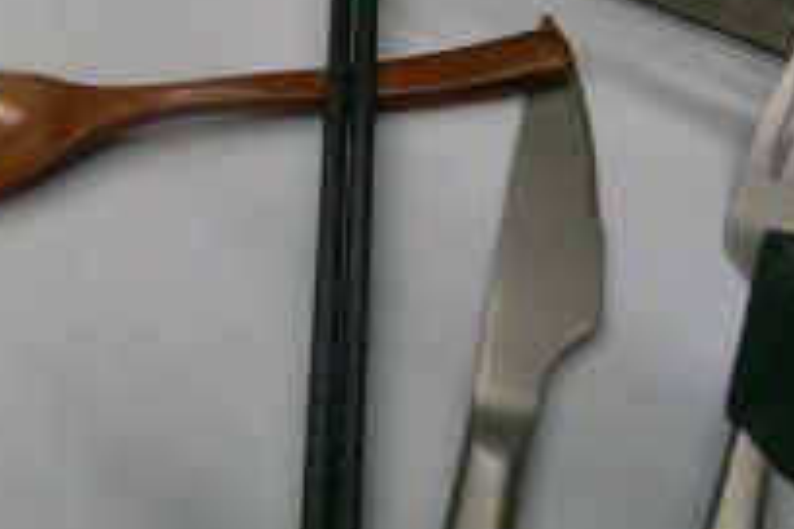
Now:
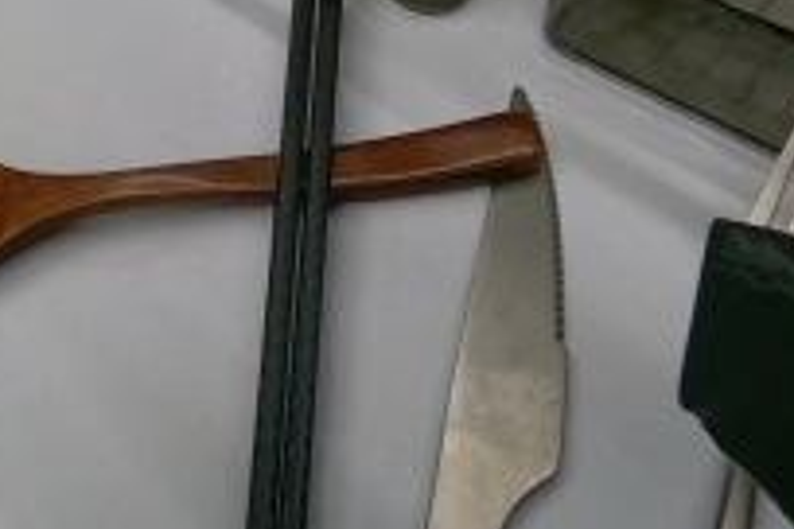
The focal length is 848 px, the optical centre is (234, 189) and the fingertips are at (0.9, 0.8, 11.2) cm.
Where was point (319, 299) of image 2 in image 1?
[368, 197]
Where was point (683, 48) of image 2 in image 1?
out of view
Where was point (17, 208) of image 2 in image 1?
[83, 115]
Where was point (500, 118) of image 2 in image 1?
[531, 36]
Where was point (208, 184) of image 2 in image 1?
[261, 94]
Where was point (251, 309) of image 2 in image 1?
[303, 206]
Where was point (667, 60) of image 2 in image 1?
out of view
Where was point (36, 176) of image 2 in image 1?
[101, 89]
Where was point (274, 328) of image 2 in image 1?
[327, 222]
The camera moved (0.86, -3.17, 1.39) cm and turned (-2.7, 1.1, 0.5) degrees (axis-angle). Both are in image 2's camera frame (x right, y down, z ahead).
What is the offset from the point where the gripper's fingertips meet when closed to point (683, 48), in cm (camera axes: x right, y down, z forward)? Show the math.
Match in image 1: out of view, so can't triangulate
Depth by eye ≈ 18.4 cm
Right of the camera = (x - centre x) × depth / focal length = (683 - 234) × 18.4 / 848 = 9.7 cm
Down from the camera = (y - centre y) × depth / focal length = (48 - 189) × 18.4 / 848 = -3.1 cm
Offset = (right, down, depth) - fingertips = (9.7, -3.1, 18.4) - (0.9, 0.8, 11.2) = (8.8, -3.9, 7.2) cm
Would the fingertips close on that exact spot? no
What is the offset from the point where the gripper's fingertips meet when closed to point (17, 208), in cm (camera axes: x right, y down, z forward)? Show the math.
Match in image 1: (83, 115)
Lens distortion: small
Without the rotation = (83, 115) rotated by (2.7, -1.1, -0.5) degrees = (64, 76)
Disparity in y = 76 - 208 = -132 px
Pixels from centre = 76 - 189 = -113 px
Depth = (focal length × move down - pixels from centre × move ahead) / disparity = (848 × (-3.17) - (-113) × 1.39) / (-132) = (-2688.16 - (-157.07)) / (-132) = -2531.09 / (-132) = 19.2 cm
Right of the camera = (x - centre x) × depth / focal length = (17 - 234) × 19.2 / 848 = -4.9 cm
Down from the camera = (y - centre y) × depth / focal length = (208 - 189) × 19.2 / 848 = 0.4 cm
Offset = (right, down, depth) - fingertips = (-4.9, 0.4, 19.2) - (0.9, 0.8, 11.2) = (-5.8, -0.4, 8.0) cm
Would the fingertips close on that exact spot? no
